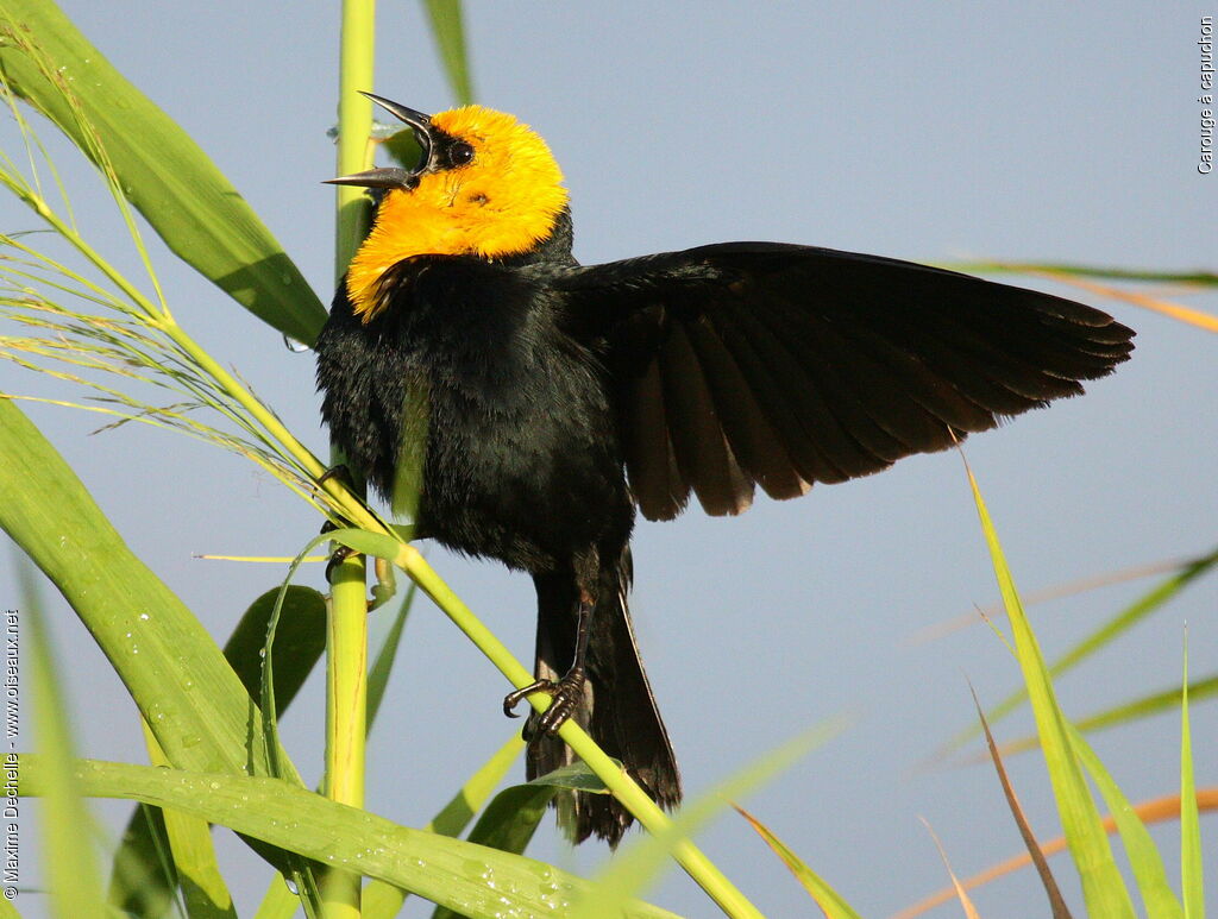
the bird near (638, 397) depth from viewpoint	0.30 meters
